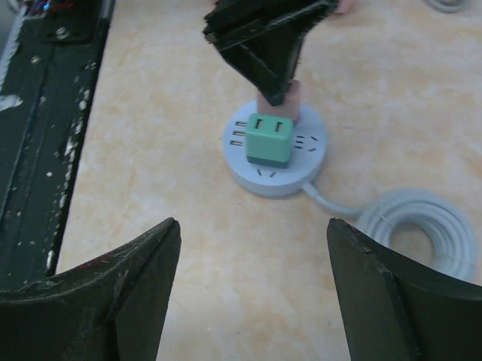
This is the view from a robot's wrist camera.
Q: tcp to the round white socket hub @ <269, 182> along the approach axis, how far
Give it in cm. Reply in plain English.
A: Looking down the gripper's axis, the fingertips are behind the round white socket hub @ <269, 182> by 12 cm.
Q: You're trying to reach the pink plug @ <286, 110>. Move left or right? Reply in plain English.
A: The lateral correction needed for the pink plug @ <286, 110> is to the right.
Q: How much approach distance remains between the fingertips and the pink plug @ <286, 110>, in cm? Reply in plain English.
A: Along where the gripper points, the separation between its tips and the pink plug @ <286, 110> is 17 cm.
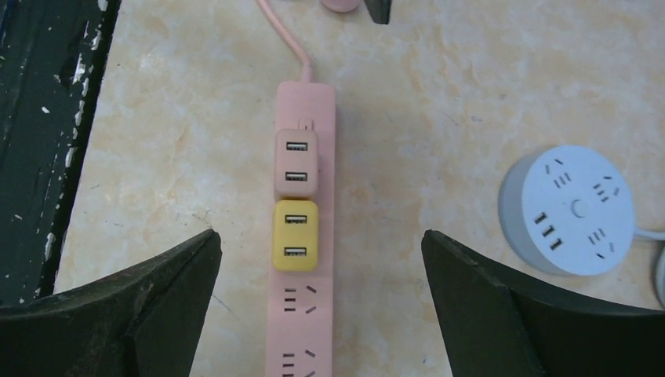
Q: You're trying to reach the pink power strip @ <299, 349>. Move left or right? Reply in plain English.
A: The lateral correction needed for the pink power strip @ <299, 349> is to the left.
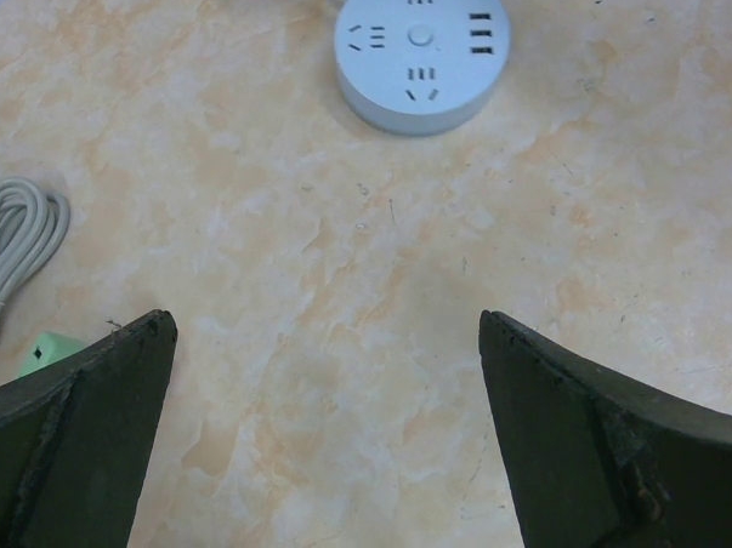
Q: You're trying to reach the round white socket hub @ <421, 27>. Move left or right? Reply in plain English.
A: The lateral correction needed for the round white socket hub @ <421, 27> is to the right.
